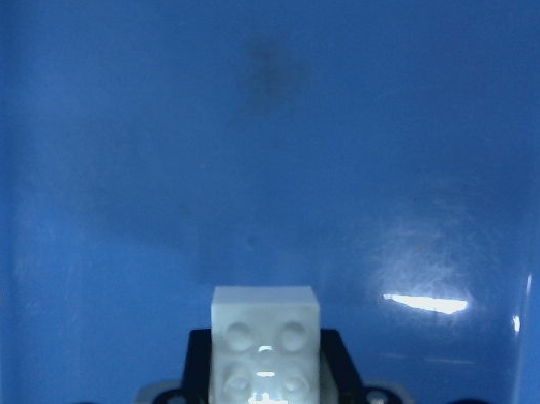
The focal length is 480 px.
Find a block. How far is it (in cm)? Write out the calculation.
Pixel: (266, 328)
Edges: (213, 347), (319, 347)
Size in pixels = 319 − 213 = 106 px
Real size ≈ 3.0 cm
Depth = focal length × real size ÷ size in pixels = 480 × 3.0 ÷ 106 = 13.6 cm
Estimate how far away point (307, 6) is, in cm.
18.6
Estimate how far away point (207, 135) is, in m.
0.196
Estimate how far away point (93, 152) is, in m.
0.202
